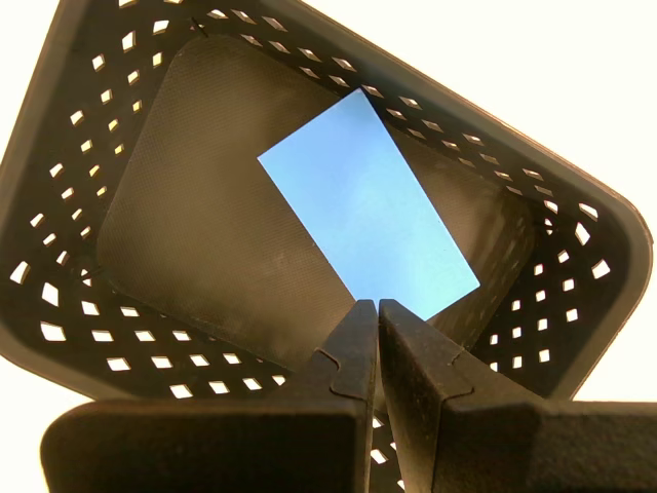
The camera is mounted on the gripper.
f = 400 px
the blue block long side (metres): 0.09
the blue block est. width (metres): 0.05
the blue block depth (from camera) (metres): 0.16
